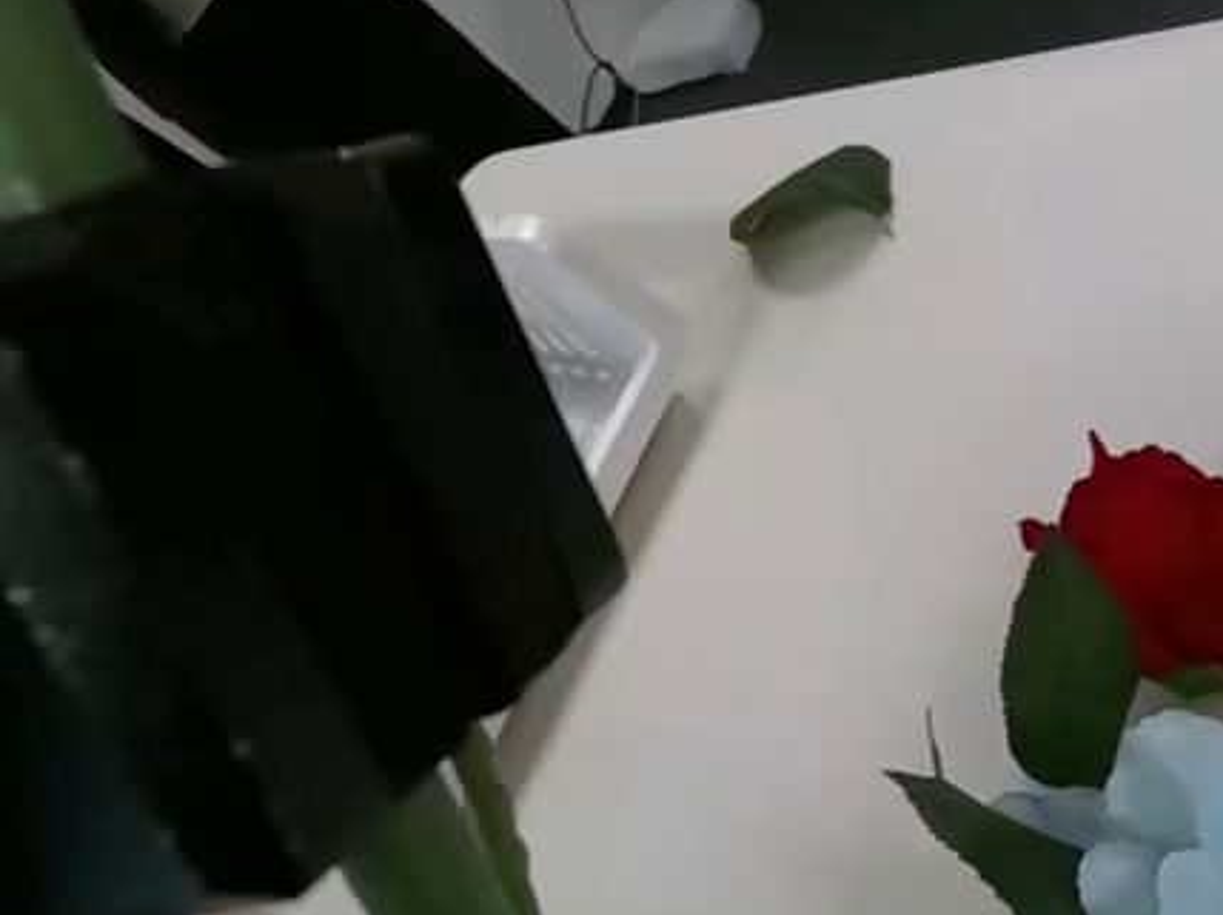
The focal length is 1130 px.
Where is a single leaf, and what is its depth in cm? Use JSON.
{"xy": [813, 195], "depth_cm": 56.1}
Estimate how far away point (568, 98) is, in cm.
245.4
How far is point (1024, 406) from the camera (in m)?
0.442
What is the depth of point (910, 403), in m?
0.487
